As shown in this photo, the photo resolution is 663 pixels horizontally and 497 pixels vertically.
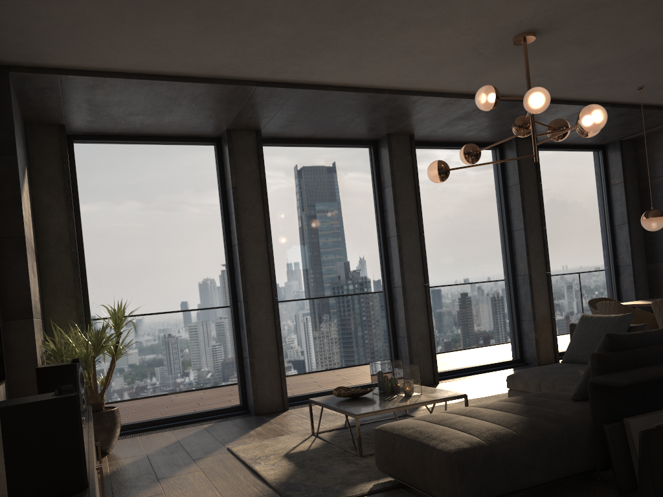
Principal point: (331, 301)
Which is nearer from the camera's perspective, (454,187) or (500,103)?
(500,103)

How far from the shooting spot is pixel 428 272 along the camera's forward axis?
7.22 meters

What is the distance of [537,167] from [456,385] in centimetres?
321

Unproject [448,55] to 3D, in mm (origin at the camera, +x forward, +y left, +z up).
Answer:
(4769, -975, 2049)

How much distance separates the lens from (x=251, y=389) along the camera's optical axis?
5979 millimetres

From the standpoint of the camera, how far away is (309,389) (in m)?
6.53

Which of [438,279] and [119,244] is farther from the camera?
[438,279]

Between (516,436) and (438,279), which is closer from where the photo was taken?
(516,436)

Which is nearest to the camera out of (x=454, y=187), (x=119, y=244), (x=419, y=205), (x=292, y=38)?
(x=292, y=38)

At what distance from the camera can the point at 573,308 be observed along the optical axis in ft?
26.7

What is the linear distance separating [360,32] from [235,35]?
0.91 metres

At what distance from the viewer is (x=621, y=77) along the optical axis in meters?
5.75

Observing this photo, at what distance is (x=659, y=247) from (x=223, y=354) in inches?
249

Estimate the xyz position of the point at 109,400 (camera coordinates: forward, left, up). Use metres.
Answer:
(5.69, 2.22, -1.00)

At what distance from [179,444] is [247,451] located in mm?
866

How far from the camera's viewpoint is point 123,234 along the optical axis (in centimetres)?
581

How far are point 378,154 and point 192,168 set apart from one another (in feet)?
7.37

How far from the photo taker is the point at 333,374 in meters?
6.66

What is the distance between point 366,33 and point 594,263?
5647 mm

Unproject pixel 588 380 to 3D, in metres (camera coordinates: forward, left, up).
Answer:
(3.00, -1.35, -0.42)

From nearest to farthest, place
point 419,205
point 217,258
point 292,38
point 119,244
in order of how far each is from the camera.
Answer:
point 292,38 < point 119,244 < point 217,258 < point 419,205

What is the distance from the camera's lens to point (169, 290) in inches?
235

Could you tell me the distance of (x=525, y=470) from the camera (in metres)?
2.82
